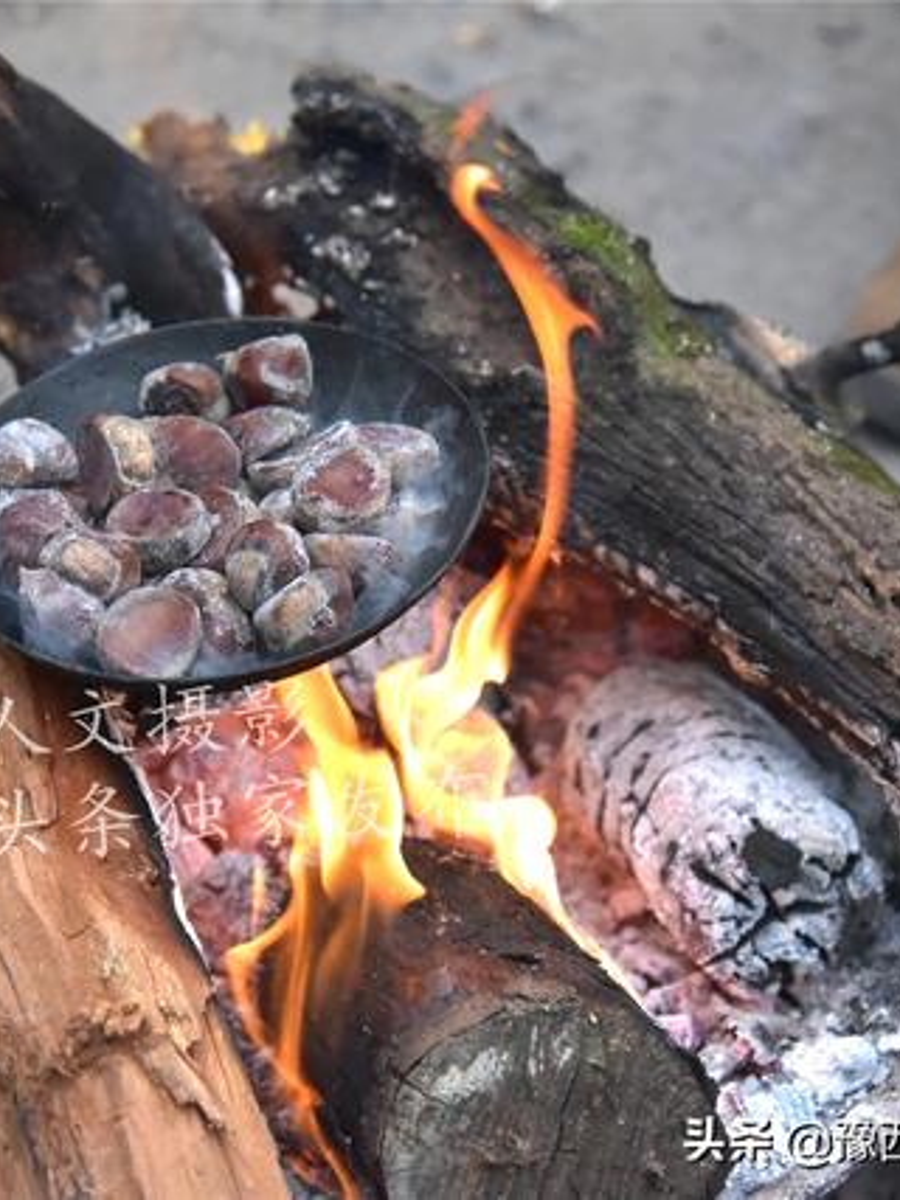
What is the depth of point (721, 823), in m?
0.888
